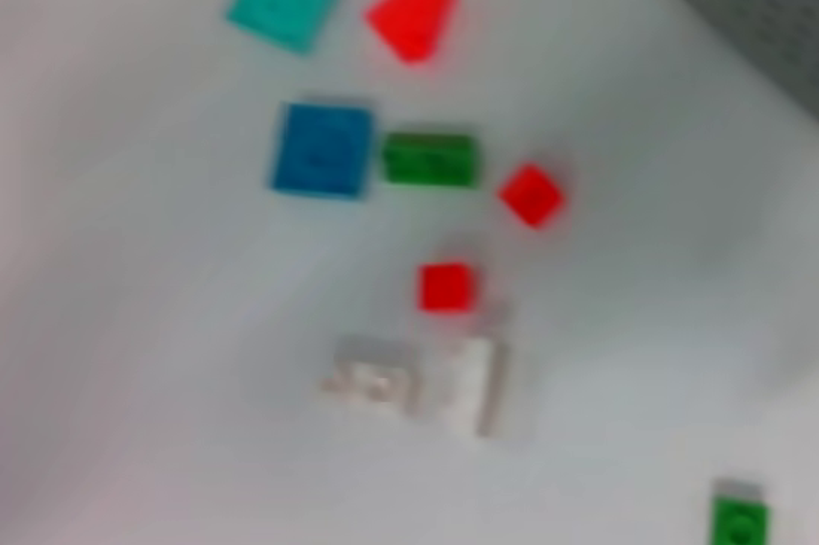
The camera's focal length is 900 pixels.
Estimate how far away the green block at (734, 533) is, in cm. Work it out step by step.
Actual span ≈ 1.5 cm
Edge pixels: (713, 532), (766, 536)
Span in the image = √((766 - 713)² + (536 - 532)²) = 53 px
Depth = focal length · actual span / span in the image = 900 · 1.5 / 53 = 25.5 cm
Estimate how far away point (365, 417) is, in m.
0.297
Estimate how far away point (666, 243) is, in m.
0.292
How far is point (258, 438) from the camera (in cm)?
30.2
